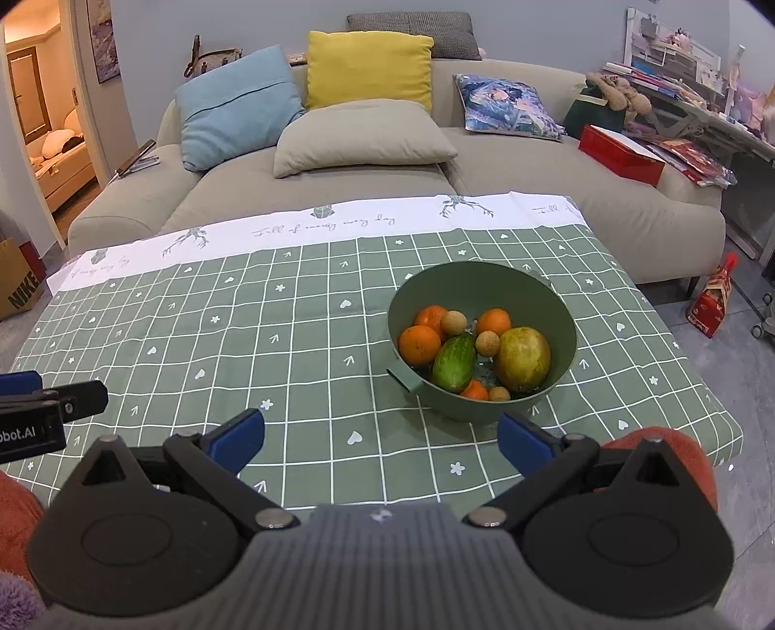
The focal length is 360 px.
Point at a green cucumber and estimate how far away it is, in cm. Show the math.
Position in the image: (456, 359)
Edges: (437, 354), (474, 367)
Apparent size = sqrt((474 - 437)^2 + (367 - 354)^2) = 39 px
Actual size: about 3.4 cm
Distance from the camera = focal length * actual size / apparent size = 360 * 3.4 / 39 = 31.4 cm
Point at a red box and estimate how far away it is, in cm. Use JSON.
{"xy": [612, 154], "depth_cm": 84.8}
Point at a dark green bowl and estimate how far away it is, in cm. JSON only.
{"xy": [472, 287], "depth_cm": 42.6}
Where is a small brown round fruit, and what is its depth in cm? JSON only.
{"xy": [488, 342], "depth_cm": 35.7}
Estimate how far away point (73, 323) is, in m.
0.498
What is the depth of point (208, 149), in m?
0.974
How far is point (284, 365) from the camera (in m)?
0.421
